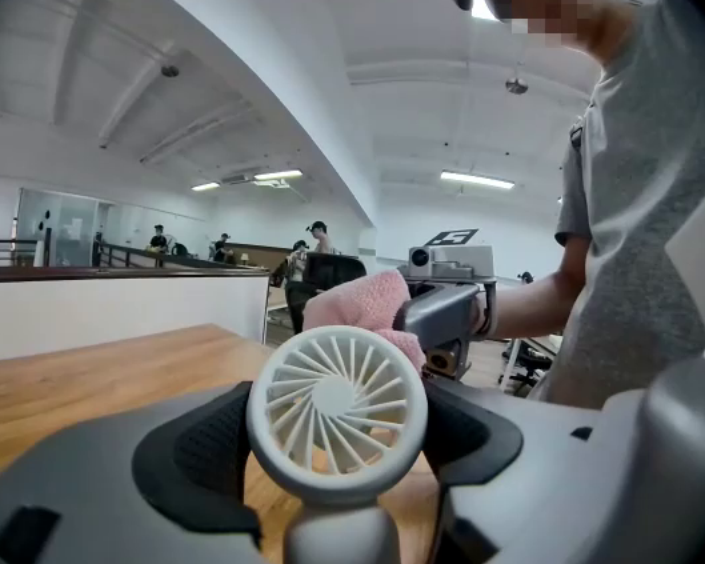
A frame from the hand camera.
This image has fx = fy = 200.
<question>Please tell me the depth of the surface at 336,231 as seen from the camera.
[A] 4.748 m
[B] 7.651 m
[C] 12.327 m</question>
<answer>A</answer>
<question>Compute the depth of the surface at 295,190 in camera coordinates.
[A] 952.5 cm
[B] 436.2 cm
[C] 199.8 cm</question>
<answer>B</answer>
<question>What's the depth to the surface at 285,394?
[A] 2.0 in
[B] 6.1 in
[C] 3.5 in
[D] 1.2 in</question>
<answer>C</answer>
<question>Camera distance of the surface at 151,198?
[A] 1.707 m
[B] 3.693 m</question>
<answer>B</answer>
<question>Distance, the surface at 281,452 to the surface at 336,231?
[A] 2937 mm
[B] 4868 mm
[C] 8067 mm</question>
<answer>B</answer>
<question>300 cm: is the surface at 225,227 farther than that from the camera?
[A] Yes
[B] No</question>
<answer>A</answer>
